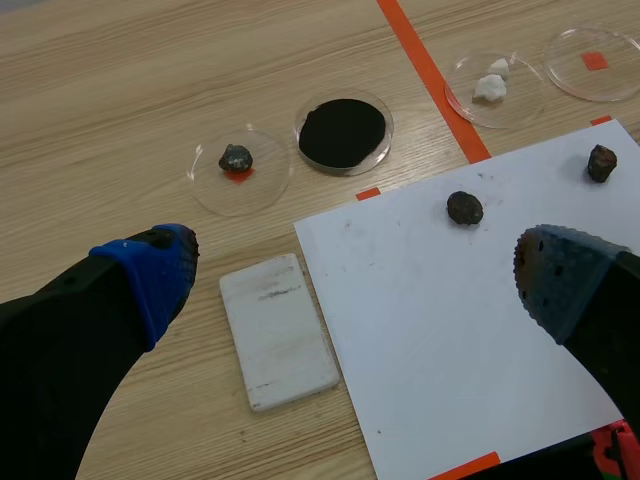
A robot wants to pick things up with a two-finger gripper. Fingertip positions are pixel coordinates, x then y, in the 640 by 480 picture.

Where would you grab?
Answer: [[487, 73], [491, 110]]

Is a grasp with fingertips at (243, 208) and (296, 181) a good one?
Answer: No

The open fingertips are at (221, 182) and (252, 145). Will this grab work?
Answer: Yes

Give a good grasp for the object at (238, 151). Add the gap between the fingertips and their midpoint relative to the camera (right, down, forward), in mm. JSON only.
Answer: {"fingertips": [[211, 177], [263, 154]], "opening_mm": 51, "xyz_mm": [-77, -73, 350]}

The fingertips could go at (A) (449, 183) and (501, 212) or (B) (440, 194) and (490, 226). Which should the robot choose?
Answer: B

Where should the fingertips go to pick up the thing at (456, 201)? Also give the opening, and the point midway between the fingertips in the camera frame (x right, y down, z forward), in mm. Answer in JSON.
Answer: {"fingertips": [[444, 227], [479, 197]], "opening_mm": 41, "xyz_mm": [111, -28, 314]}

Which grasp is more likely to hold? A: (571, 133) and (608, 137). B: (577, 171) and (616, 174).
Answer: B

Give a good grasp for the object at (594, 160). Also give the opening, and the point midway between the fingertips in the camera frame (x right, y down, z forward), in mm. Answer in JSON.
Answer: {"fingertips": [[571, 168], [619, 165]], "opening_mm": 39, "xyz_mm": [224, -66, 320]}

